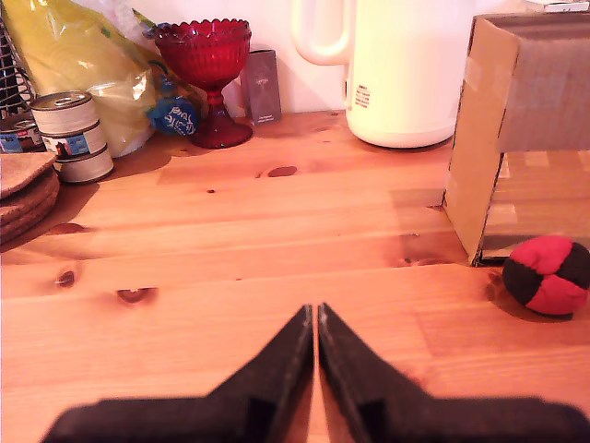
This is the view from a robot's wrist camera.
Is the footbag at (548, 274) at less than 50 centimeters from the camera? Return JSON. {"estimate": true}
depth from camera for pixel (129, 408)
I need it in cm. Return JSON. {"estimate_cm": 5.5}
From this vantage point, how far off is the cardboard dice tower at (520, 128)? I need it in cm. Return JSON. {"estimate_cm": 27.2}
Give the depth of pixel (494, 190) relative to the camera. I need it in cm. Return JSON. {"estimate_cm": 30.7}
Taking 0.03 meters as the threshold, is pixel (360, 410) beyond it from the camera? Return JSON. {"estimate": true}
